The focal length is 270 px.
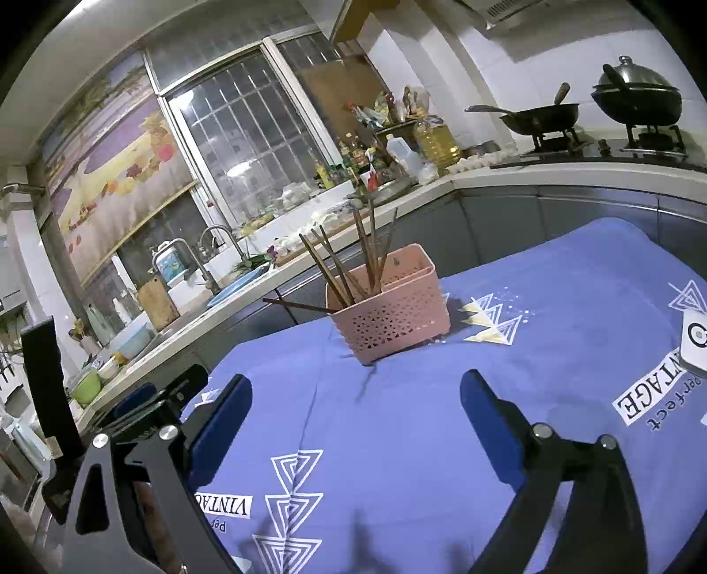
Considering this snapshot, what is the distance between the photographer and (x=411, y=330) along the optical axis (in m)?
0.39

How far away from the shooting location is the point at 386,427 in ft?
0.99

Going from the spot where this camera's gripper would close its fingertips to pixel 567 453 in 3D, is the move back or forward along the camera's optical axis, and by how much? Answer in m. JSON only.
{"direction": "back", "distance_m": 0.077}

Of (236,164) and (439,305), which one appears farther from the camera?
(236,164)

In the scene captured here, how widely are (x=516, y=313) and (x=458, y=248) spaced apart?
0.71 meters

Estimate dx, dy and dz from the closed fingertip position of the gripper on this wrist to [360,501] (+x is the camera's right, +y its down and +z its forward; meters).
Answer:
(0.004, 0.172, 0.099)

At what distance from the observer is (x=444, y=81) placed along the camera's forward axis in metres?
1.00

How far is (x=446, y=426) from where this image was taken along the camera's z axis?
265 mm

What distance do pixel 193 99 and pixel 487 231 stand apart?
183.8 centimetres

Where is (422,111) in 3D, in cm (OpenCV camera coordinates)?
(30.6, -88.2, 100.2)

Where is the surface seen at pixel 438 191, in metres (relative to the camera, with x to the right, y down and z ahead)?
(0.305, -0.407, 0.914)

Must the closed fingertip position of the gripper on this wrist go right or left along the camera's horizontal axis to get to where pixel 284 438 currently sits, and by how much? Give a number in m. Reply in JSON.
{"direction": "left", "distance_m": 0.105}

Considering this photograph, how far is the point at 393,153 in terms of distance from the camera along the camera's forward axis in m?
1.16

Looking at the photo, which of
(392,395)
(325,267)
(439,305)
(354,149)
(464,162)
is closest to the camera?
(392,395)

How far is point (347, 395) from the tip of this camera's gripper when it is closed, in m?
0.27

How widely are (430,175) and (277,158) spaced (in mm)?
925

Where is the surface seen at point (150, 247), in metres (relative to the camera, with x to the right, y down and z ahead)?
(-1.181, -0.312, 1.211)

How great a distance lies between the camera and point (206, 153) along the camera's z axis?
126.0 cm

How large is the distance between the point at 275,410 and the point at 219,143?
1.57 meters

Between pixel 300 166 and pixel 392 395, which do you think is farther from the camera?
pixel 300 166

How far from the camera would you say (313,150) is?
1.44 metres

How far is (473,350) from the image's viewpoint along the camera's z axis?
336 millimetres

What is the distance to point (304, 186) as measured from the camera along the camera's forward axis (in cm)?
133.4

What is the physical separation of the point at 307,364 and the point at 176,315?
1.15m

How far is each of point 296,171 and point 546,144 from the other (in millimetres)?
1326

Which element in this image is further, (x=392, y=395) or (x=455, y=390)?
(x=392, y=395)

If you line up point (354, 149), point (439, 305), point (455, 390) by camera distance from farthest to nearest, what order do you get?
point (354, 149) > point (439, 305) > point (455, 390)
